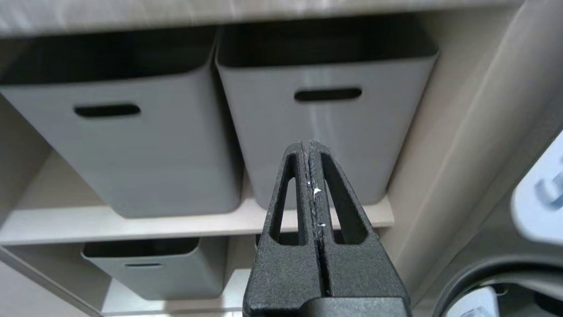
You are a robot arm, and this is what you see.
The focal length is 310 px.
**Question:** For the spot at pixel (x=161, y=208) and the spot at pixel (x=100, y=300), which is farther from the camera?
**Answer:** The spot at pixel (x=100, y=300).

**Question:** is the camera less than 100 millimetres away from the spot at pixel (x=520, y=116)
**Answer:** No.

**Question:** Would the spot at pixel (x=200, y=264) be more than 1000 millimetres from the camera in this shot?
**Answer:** No.

